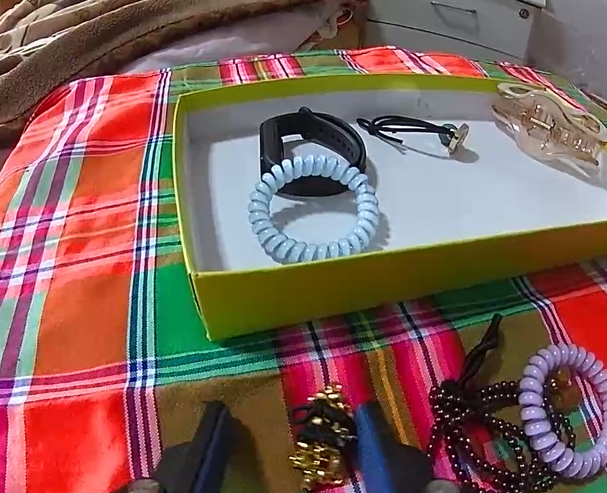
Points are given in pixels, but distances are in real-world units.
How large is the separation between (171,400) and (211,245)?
0.236ft

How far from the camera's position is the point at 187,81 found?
0.980 feet

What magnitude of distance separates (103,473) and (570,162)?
320mm

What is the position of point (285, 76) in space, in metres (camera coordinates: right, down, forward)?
(-0.013, -0.137, 0.306)

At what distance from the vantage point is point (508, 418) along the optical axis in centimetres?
11.9

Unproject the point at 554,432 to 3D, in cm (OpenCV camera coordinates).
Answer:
(8.9, 6.1, 11.1)

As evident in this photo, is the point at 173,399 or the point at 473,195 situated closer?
the point at 173,399

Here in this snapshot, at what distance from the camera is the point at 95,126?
0.800 feet

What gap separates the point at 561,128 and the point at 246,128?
0.205m

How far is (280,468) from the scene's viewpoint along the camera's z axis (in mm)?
107

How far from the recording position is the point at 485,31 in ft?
2.454

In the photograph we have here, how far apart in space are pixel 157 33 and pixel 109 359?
48.1cm

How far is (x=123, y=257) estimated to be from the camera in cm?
16.7

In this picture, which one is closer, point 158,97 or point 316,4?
point 158,97

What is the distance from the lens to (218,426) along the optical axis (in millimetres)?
97

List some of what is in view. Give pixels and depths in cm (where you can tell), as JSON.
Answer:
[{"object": "black-and-gold hair tie", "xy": [321, 438]}, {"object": "plaid cloth", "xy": [46, 316], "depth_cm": 14.1}]

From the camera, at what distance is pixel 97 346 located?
0.436 feet

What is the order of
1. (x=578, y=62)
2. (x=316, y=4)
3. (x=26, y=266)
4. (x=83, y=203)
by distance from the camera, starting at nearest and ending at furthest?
1. (x=26, y=266)
2. (x=83, y=203)
3. (x=316, y=4)
4. (x=578, y=62)
